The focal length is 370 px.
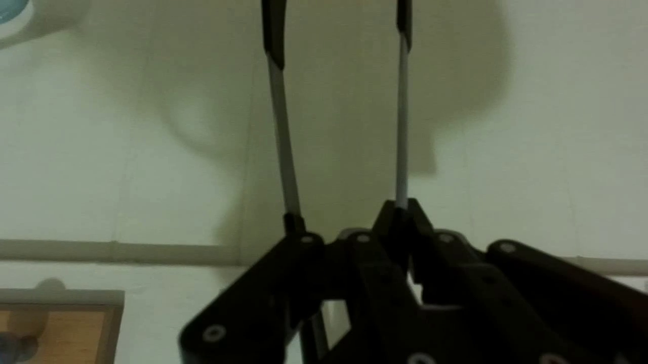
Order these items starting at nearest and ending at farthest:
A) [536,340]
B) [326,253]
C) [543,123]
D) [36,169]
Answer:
[536,340] < [326,253] < [36,169] < [543,123]

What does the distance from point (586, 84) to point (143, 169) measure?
0.37 metres

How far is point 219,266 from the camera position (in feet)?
0.78

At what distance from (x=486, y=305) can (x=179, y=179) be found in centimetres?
23.2

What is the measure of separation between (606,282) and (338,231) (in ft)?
0.58

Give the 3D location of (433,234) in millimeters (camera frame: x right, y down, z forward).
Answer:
(38, 18, 131)

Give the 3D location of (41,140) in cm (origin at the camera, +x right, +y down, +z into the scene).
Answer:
(-20.4, -3.1, 26.7)

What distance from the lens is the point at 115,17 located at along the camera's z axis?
0.988ft

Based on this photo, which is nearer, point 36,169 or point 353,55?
point 36,169

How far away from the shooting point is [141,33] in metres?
0.30

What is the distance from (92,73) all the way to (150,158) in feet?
0.28

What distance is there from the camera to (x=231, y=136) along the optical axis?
0.28 m

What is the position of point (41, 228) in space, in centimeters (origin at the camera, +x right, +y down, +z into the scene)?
(-19.1, 3.0, 24.9)

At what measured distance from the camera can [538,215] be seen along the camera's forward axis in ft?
0.93

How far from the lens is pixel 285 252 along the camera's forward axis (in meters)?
0.12

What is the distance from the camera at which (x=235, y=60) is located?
11.80 inches

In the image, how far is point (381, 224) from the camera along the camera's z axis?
0.469 ft

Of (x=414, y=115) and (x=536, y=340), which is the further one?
(x=414, y=115)

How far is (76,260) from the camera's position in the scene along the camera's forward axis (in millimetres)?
245

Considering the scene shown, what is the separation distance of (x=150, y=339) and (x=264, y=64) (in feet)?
0.70

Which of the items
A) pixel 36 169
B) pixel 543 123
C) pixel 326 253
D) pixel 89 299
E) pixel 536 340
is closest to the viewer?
pixel 536 340

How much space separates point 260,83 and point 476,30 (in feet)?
0.64

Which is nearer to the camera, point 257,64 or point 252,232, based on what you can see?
point 252,232
